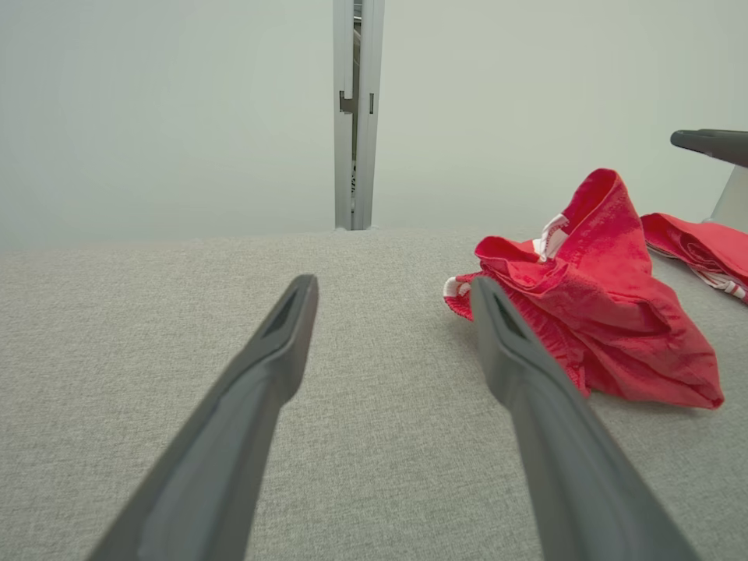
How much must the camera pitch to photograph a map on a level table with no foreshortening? Approx. 56°
